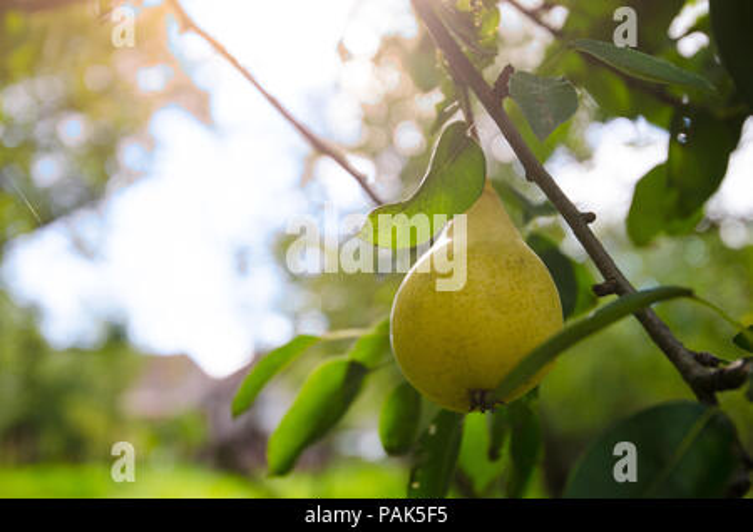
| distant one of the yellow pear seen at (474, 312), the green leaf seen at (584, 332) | the yellow pear |
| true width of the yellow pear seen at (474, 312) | 6.6 cm |
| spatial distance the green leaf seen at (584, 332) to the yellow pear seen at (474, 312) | 7.1 cm |
